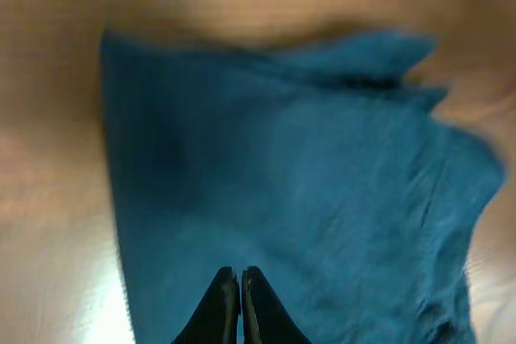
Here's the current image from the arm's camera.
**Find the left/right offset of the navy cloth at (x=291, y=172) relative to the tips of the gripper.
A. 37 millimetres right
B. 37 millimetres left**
A

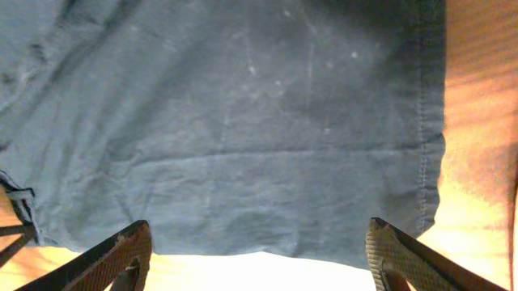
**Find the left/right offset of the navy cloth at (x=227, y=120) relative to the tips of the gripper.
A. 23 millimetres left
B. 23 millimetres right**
A

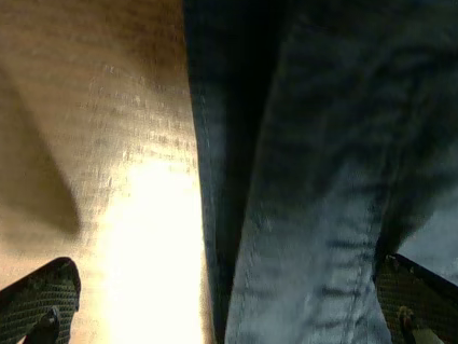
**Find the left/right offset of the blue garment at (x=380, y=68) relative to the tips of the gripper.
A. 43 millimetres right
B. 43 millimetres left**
A

